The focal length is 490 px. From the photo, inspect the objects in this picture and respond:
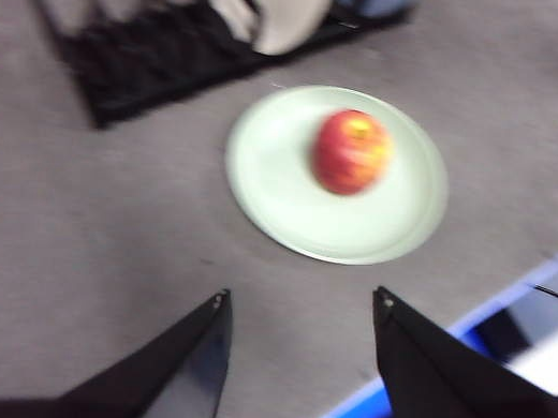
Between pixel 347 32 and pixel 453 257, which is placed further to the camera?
pixel 347 32

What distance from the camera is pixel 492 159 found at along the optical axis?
51.0 cm

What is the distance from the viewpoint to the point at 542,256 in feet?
1.488

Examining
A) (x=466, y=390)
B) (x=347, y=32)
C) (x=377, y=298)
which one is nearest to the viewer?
(x=466, y=390)

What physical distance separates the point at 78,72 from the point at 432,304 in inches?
15.56

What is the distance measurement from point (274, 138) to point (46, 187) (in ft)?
0.710

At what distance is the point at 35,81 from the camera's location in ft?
1.704

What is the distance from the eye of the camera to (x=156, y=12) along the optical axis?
0.559m

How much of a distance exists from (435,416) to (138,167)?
1.405 ft

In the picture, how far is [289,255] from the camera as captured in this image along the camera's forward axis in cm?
43.9

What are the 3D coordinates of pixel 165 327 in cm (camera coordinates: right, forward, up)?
(-9.2, 40.2, -9.6)

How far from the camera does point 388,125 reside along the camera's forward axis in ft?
1.656

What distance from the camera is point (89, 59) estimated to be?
506 millimetres

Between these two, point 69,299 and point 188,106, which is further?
point 188,106

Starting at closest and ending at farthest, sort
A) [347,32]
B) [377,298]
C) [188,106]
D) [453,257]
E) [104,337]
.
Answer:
[377,298] < [104,337] < [453,257] < [188,106] < [347,32]

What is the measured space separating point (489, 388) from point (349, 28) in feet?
1.805

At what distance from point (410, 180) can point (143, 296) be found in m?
0.271

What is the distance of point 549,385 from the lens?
1.336 feet

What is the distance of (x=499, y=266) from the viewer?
0.446m

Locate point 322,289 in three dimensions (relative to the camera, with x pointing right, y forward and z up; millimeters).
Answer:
(38, 424, -71)

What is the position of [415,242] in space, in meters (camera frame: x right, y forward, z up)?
(0.129, 0.453, -0.032)

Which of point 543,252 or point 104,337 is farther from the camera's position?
point 543,252

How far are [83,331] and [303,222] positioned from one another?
20.4 cm
